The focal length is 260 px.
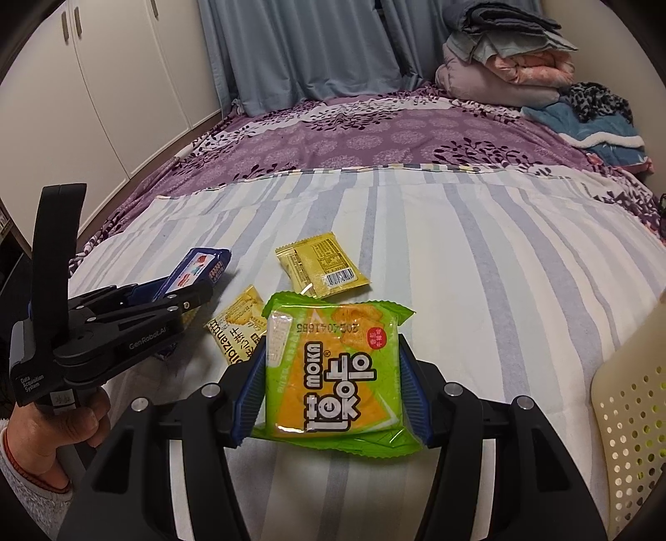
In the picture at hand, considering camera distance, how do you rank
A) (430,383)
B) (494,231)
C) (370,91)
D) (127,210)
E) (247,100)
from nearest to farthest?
(430,383)
(494,231)
(127,210)
(370,91)
(247,100)

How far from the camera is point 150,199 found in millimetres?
655

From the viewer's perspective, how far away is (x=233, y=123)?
1.112m

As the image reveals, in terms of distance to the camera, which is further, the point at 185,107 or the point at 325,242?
the point at 185,107

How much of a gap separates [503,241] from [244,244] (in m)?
0.267

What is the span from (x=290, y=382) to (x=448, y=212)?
230 millimetres

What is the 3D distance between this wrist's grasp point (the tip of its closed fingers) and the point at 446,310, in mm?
84

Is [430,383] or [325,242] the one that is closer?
[430,383]

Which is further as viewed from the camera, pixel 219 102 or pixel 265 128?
pixel 219 102

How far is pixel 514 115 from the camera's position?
0.648m

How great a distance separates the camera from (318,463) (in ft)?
0.364

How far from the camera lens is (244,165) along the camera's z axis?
651mm

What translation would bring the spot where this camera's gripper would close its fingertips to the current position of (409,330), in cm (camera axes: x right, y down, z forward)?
(4.9, 0.0, 2.9)

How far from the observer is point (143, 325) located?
107 millimetres

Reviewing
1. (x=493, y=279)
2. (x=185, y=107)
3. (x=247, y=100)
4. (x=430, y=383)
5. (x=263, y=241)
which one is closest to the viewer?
(x=430, y=383)

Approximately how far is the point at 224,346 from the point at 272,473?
0.294ft

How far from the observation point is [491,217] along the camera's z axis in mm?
229

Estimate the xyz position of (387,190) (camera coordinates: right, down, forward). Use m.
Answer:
(0.069, -0.104, 0.303)

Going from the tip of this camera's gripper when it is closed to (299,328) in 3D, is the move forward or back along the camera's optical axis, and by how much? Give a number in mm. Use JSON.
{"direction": "back", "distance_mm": 21}

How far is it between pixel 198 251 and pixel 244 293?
6.9 cm

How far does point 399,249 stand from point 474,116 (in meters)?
0.831

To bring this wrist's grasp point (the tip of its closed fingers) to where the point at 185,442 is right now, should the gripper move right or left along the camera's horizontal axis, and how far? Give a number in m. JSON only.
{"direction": "left", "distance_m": 0.041}

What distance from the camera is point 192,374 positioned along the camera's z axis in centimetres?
16.3

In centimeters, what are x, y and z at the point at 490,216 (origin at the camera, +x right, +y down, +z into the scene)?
(16.8, -6.1, 22.9)

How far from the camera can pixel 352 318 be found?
0.111 metres

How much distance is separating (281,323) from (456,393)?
0.249 feet

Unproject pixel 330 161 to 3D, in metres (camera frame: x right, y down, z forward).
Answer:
(-0.003, -0.258, 0.547)
